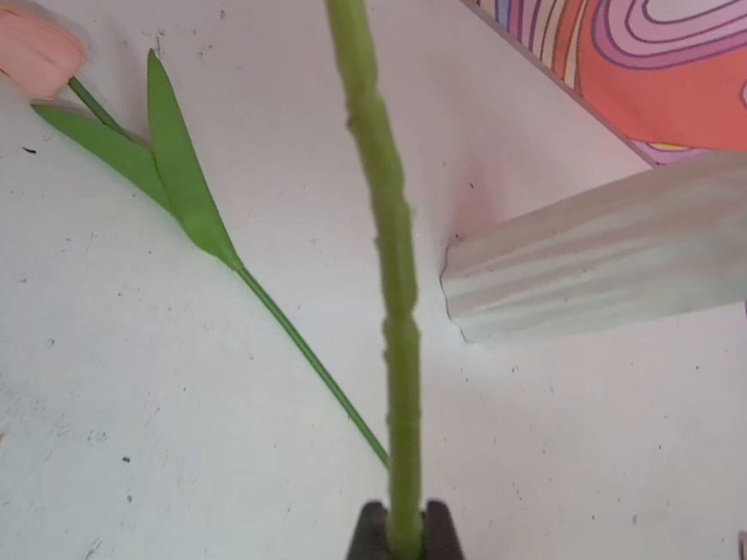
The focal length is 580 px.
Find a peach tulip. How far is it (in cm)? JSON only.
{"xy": [21, 43], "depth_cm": 25.3}
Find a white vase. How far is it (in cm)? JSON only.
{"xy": [710, 230], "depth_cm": 28.8}
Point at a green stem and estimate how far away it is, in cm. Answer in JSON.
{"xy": [245, 276], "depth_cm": 32.1}
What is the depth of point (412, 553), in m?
0.081
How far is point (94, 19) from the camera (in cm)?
30.7
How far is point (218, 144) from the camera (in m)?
0.336
